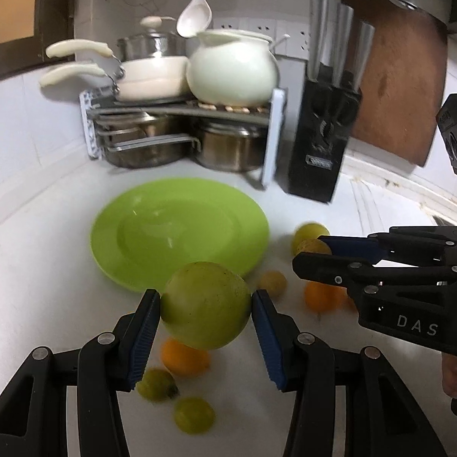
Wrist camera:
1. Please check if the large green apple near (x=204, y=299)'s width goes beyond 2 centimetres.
Yes
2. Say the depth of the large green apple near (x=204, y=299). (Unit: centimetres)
Roughly 10.4 centimetres
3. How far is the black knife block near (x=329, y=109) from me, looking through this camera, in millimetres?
Roughly 262 millimetres
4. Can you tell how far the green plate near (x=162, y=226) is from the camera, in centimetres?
Roughly 30.2 centimetres
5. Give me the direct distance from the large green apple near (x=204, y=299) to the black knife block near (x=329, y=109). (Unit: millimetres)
Roughly 313 millimetres
